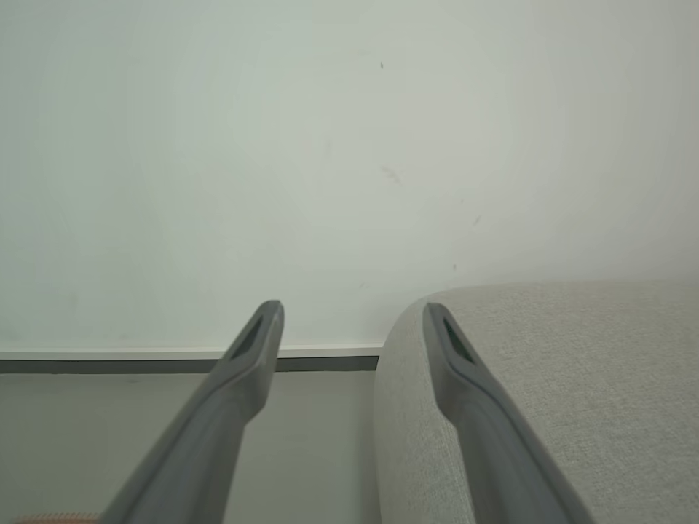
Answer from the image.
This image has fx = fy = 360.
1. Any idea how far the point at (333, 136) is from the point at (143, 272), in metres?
~0.445 m
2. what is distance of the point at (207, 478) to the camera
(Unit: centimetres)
~6.2 cm
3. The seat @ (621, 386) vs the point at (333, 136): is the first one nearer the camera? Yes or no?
yes
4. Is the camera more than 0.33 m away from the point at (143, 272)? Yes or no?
yes
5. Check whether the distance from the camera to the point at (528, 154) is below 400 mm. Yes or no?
no
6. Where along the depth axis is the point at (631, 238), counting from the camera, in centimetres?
~66.1 cm
